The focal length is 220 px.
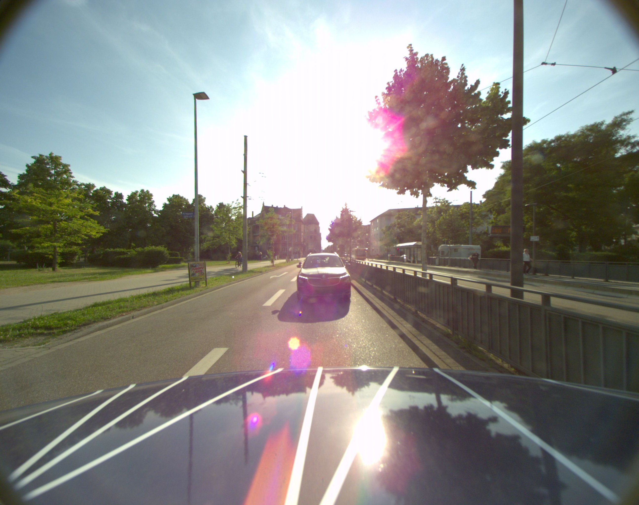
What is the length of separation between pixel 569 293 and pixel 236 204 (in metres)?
32.0

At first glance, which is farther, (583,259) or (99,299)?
(583,259)

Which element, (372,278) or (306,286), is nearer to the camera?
(306,286)

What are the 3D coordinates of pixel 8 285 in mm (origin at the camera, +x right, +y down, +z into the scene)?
(-14441, 1403, 10393)

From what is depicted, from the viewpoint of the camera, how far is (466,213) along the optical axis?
3971cm

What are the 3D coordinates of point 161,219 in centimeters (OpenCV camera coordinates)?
(-2672, -596, 3760)

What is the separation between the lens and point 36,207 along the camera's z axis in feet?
56.3

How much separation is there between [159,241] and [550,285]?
148 feet

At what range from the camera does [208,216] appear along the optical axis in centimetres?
4405

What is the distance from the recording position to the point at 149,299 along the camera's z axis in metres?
7.96

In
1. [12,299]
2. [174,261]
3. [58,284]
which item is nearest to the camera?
[12,299]

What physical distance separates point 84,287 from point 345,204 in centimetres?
1984

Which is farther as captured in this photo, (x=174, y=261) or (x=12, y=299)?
(x=174, y=261)

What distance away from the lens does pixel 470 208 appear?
1560 inches

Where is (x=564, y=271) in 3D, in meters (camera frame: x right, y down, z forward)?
(13.90, 0.94, 12.80)

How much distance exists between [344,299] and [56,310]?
8.50 m

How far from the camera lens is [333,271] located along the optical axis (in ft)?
25.5

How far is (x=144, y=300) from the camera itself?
25.5ft

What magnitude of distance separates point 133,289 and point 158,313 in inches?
205

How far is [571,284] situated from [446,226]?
44.0 ft

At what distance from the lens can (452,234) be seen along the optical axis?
872 inches

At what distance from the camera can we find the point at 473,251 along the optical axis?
24.0m

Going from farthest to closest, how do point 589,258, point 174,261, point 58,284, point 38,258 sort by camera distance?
point 174,261
point 38,258
point 589,258
point 58,284
